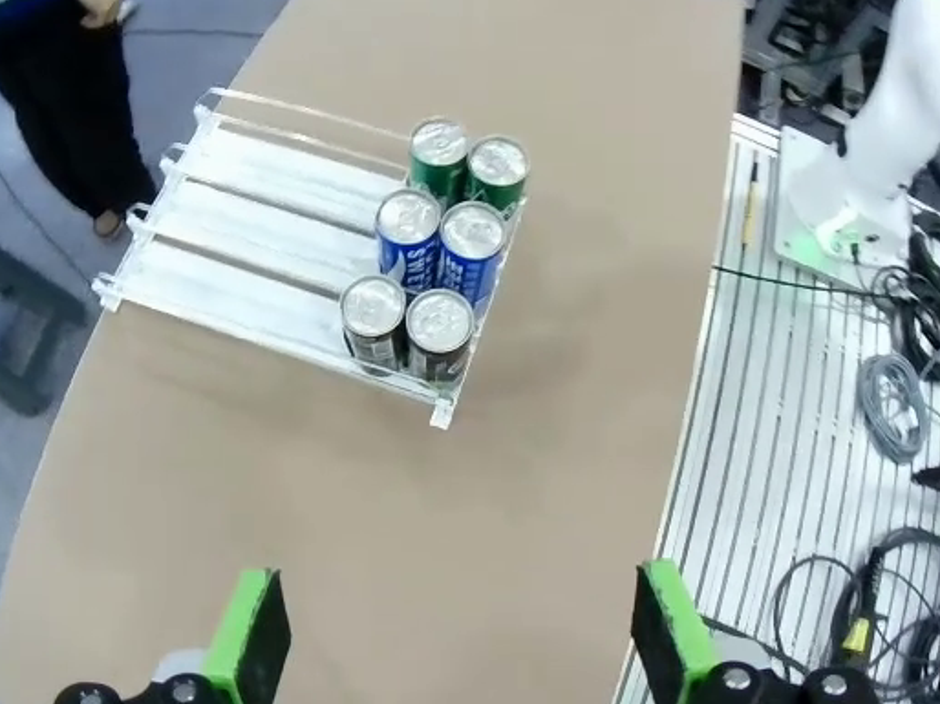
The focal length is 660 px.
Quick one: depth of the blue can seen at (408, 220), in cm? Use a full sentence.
The distance from the camera to the blue can seen at (408, 220) is 50.7 cm.
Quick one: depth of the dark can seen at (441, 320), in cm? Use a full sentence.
The distance from the camera to the dark can seen at (441, 320) is 50.3 cm.
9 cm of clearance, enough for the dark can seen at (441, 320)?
Yes.
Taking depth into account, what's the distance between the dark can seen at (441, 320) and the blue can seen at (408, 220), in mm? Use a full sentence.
The actual distance between the dark can seen at (441, 320) and the blue can seen at (408, 220) is close to 84 mm.
